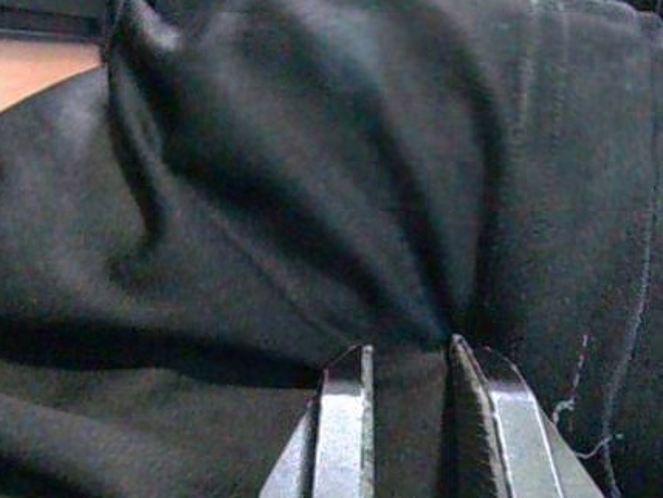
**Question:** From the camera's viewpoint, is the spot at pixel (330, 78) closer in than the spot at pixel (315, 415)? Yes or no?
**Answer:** No.

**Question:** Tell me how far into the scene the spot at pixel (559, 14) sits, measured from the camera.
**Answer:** 4.6 in.

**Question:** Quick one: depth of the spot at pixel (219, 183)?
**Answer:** 4.5 in.

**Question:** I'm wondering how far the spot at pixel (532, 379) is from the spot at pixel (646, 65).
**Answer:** 2.4 in.

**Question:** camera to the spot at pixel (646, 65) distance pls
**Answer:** 4.6 in.

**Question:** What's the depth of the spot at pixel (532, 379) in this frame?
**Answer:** 4.0 in.

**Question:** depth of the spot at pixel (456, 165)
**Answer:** 4.4 in.

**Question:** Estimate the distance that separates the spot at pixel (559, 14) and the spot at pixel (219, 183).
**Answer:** 2.7 in.

